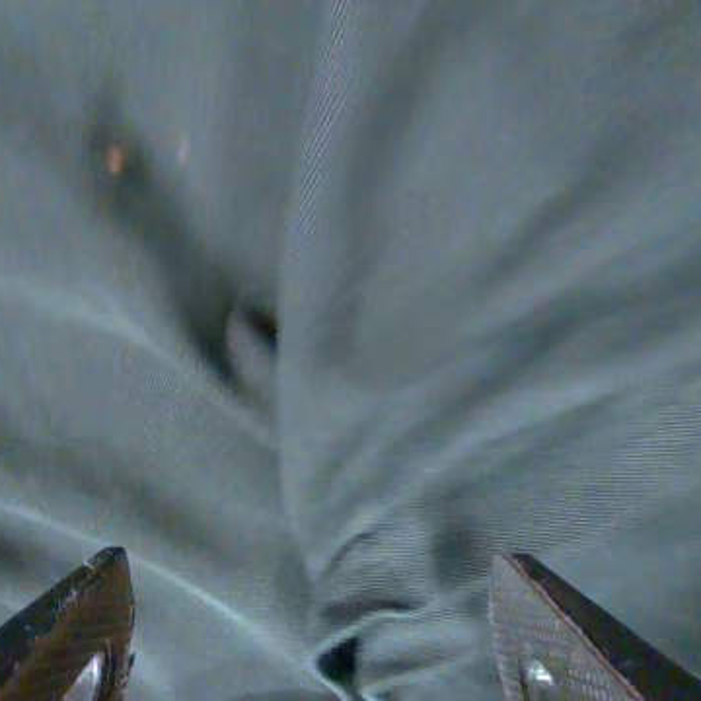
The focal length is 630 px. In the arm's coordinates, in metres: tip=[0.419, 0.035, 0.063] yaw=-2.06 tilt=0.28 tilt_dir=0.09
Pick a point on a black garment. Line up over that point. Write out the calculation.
Black garment: pixel (575, 217)
Where the gripper would land: (370, 426)
Error right in the picture ≈ 0.047 m
Error up in the picture ≈ 0.054 m
Picture right, in the arm's axes = (cos(yaw), sin(yaw)) = (cos(-2.06), sin(-2.06)) = (-0.470, -0.883)
Picture up, in the arm's axes = (-sin(yaw), cos(yaw)) = (0.883, -0.470)
Move = error right · picture right + error up · picture up = 0.047 · (-0.470, -0.883) + 0.054 · (0.883, -0.470) = (0.026, -0.067) m
Goal = tip + move = (0.419, 0.035) + (0.026, -0.067) = (0.445, -0.032) m
Length of the move = √(0.026² + (-0.067)²) = 0.072 m
Lined up already (within 0.02 m)? 0.072 ≥ 0.02, so no
